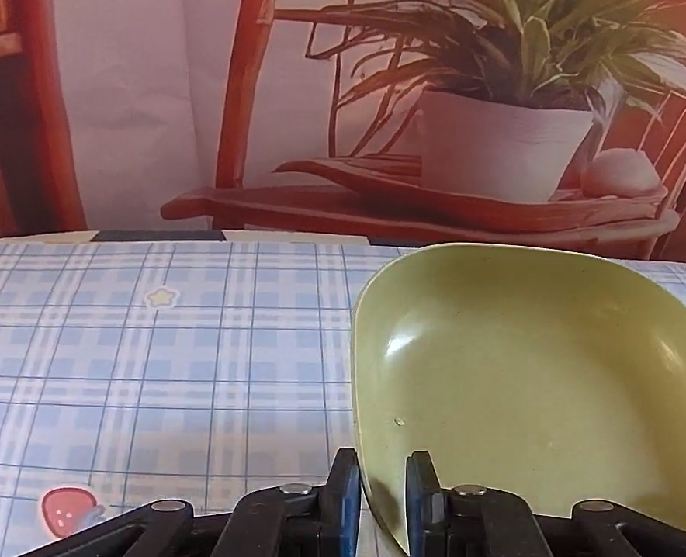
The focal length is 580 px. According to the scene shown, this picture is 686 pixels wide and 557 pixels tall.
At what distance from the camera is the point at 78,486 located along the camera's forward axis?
0.21m

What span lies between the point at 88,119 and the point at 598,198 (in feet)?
1.31

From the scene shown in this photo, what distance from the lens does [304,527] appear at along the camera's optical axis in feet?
0.29

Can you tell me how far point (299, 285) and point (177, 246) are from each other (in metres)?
0.08

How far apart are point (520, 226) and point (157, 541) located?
0.42m

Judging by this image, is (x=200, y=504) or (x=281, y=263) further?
(x=281, y=263)

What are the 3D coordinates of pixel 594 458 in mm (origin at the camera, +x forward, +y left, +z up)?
(145, -70, -50)

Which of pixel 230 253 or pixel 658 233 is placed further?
pixel 658 233

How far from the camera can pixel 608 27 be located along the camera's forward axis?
1.102 feet

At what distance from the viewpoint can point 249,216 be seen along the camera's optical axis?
432mm

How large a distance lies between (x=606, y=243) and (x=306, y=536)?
0.47 metres

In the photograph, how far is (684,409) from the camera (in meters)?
0.14

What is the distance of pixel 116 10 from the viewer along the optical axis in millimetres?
333

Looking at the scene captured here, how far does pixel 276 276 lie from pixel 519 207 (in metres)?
0.22

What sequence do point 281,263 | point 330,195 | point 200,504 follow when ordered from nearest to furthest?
point 200,504 < point 281,263 < point 330,195

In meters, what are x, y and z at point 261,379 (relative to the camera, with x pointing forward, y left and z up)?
(0.262, 0.038, -0.046)

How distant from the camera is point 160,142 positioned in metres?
0.40

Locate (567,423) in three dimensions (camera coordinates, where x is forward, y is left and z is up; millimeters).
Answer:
(151, -63, -40)

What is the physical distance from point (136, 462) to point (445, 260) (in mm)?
155

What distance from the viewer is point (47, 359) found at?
0.868 ft

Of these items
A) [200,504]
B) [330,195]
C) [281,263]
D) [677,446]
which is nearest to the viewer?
[677,446]

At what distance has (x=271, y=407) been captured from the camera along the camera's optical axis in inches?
9.88

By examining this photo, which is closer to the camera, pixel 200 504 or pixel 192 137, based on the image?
pixel 200 504
